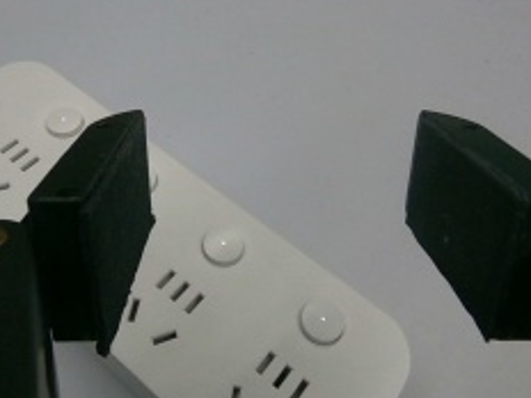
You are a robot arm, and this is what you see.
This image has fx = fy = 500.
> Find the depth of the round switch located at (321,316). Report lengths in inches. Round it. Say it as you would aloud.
Six inches.
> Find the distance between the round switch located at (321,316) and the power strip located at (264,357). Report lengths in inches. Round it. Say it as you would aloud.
One inch.
